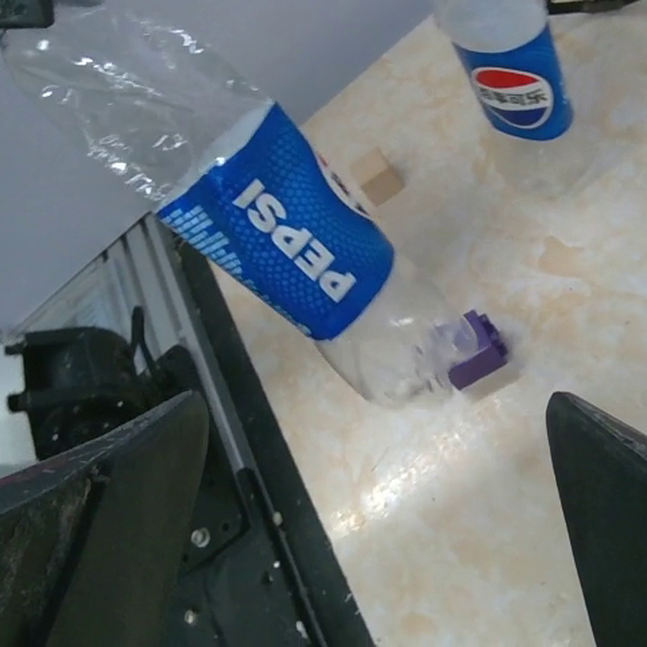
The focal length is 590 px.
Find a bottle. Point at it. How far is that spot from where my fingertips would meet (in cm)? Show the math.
Where the fingertips would meet: at (377, 408), depth ~ 14.9 cm
Bottle: at (196, 140), depth ~ 19.6 cm
Forward = object depth - fingertip depth = 19.6 - 14.9 = 4.7 cm
Right of the fingertips ~ -6.2 cm
Down from the fingertips ~ -8.4 cm
Distance = sqrt(forward**2 + right**2 + down**2) = sqrt(4.7**2 + (-6.2)**2 + (-8.4)**2) = 11.4 cm
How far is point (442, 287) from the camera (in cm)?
44.2
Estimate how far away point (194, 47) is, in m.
0.19
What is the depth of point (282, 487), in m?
0.44
